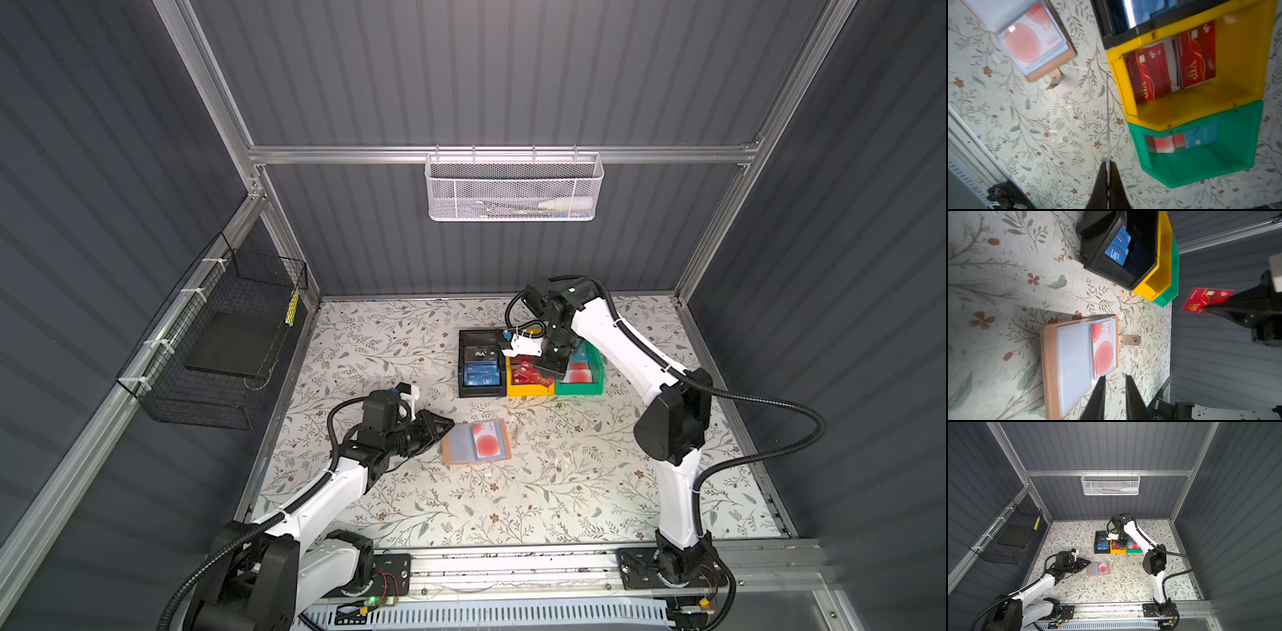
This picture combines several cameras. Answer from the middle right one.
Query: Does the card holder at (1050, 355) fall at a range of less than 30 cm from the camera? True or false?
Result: true
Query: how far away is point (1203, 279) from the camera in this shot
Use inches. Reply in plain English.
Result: In camera coordinates, point (1203, 279) has a depth of 25.5 in.
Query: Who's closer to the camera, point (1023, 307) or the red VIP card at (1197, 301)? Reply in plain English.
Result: From the camera's viewpoint, the closer of point (1023, 307) and the red VIP card at (1197, 301) is point (1023, 307).
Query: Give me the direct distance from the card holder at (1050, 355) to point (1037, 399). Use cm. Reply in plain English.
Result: In the real scene, the card holder at (1050, 355) and point (1037, 399) are separated by 5.9 cm, point to point.
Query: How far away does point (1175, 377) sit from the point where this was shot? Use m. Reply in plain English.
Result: From where the picture was taken, point (1175, 377) is about 0.691 m away.
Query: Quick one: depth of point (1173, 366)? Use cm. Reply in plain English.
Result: The estimated depth of point (1173, 366) from the camera is 69.9 cm.
